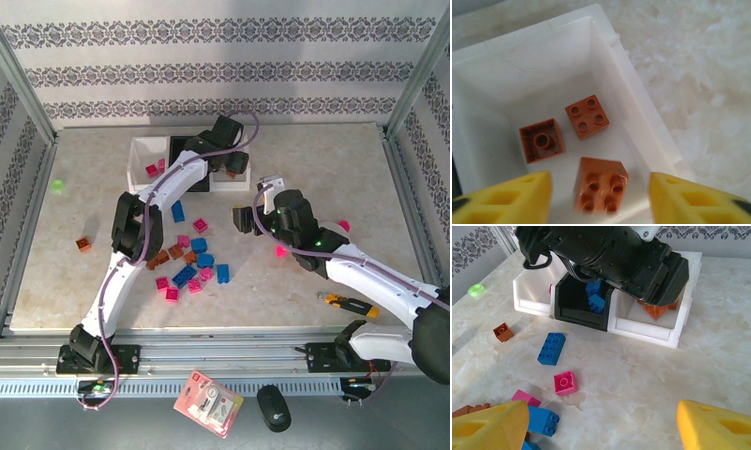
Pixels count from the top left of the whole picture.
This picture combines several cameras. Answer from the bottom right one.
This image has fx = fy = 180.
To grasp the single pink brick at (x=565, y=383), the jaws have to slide left.
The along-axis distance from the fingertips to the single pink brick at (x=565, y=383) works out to 17 centimetres.
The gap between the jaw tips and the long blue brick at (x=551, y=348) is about 27 centimetres.
